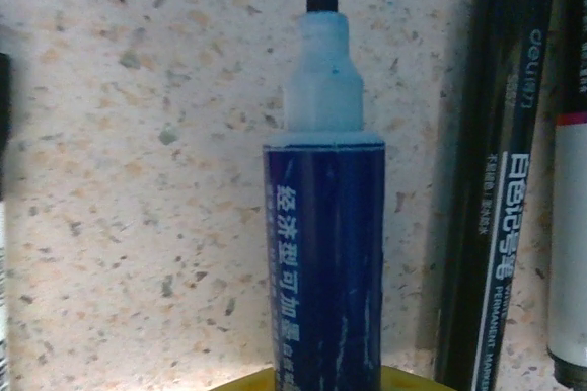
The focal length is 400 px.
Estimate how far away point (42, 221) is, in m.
0.093
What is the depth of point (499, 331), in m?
0.090
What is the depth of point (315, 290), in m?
0.060
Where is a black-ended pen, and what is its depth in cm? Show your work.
Position in the image: (510, 23)
Edge pixels: (454, 191), (522, 200)
Apparent span = √((522 - 454)² + (200 - 191)²) = 69 px
Real span ≈ 1.4 cm
Depth = focal length · real span / apparent span = 400 · 1.4 / 69 = 8.1 cm
